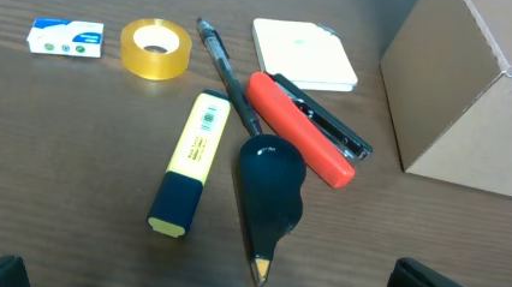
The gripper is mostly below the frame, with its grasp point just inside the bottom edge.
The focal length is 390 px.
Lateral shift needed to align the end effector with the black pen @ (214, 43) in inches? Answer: With respect to the gripper tips, the lateral displacement of the black pen @ (214, 43) is 0.3 in right.
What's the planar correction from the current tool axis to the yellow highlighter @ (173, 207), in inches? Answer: Aligning the claw with the yellow highlighter @ (173, 207) in the tool frame takes 0.7 in left and 2.3 in down.
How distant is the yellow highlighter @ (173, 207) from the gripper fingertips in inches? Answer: The gap between the jaw tips and the yellow highlighter is about 4.9 in.
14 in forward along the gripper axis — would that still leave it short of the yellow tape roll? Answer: no
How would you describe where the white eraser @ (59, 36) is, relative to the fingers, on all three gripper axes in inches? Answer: The move that takes the tool tip to the white eraser @ (59, 36), in its own frame, is 4.3 in left, 0.6 in up and 8.9 in forward.
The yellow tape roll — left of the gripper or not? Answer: yes
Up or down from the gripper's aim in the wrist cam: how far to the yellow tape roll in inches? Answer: Relative to where the jaws point in the wrist view, the yellow tape roll is 0.3 in up.
